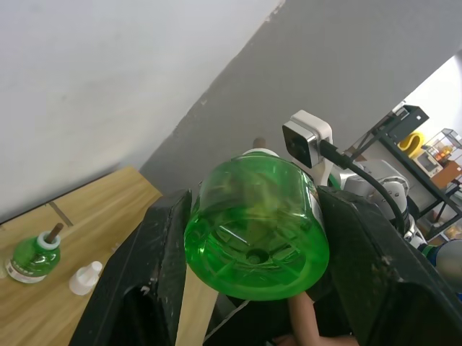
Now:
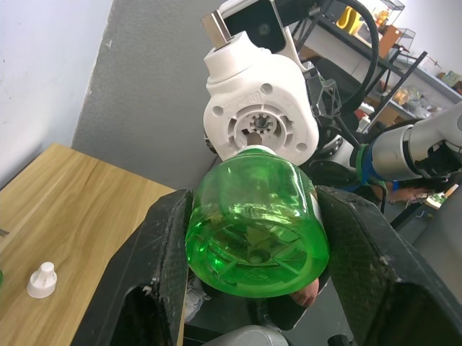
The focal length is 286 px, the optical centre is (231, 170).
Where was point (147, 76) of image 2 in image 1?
[223, 136]
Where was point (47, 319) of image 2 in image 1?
[75, 317]
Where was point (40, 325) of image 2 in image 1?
[68, 319]
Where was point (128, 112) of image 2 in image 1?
[194, 161]
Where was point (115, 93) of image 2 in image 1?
[190, 142]
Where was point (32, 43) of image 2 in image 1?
[159, 84]
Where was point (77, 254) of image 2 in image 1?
hidden
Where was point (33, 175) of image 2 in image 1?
[106, 185]
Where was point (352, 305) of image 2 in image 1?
on the gripper
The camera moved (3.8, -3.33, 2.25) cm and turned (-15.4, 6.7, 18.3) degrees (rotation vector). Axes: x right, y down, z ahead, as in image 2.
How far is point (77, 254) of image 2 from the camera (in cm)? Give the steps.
In image 1: hidden, so can't triangulate
Depth ~ 37.7 cm
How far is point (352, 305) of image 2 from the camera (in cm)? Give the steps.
In image 1: it moves with the camera, so can't triangulate
Depth ~ 7.1 cm
